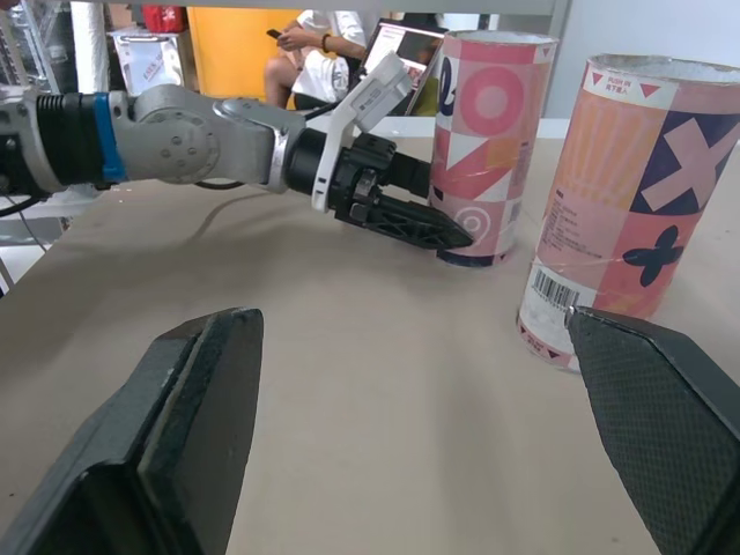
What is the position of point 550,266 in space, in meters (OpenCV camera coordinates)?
(0.090, -0.006, 0.228)

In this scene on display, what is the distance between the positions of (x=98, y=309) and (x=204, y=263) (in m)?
0.071

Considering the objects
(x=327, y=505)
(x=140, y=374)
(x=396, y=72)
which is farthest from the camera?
(x=396, y=72)

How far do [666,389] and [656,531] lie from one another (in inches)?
0.92

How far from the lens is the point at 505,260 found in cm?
33.3

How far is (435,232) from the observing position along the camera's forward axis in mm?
307

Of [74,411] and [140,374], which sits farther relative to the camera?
[74,411]

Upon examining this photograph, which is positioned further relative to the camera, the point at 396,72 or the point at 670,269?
the point at 396,72

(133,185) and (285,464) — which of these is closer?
(285,464)

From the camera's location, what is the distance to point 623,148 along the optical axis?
18.2 centimetres

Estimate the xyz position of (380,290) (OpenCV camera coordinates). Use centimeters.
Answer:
(0.5, 0.8, 29.4)

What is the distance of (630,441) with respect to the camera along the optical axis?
7.9 centimetres

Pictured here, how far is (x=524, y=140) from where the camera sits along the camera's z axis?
0.907 feet

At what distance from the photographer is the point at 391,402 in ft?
0.708

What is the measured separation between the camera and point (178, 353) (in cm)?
7.1

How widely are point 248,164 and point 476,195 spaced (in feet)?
0.536

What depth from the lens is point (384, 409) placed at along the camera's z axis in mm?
212

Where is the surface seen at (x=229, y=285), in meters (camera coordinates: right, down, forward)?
(-0.093, 0.004, 0.293)

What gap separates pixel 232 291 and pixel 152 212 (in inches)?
5.70

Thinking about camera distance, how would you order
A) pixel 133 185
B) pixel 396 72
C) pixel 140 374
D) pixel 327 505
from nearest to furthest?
pixel 140 374 < pixel 327 505 < pixel 396 72 < pixel 133 185

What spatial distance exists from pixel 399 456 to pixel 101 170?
0.273 metres

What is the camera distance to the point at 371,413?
0.210m

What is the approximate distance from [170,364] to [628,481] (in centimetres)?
8.0
